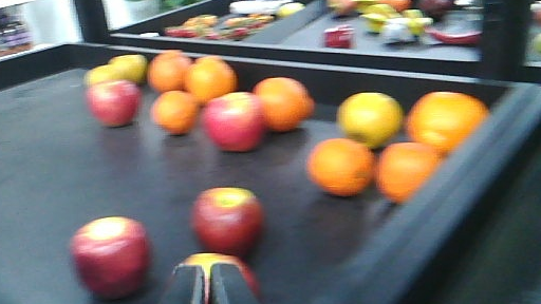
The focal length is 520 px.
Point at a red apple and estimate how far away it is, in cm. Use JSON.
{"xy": [110, 247], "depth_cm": 50.4}
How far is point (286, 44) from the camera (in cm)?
144.1
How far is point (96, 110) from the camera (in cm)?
97.7
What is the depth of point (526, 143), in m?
0.617
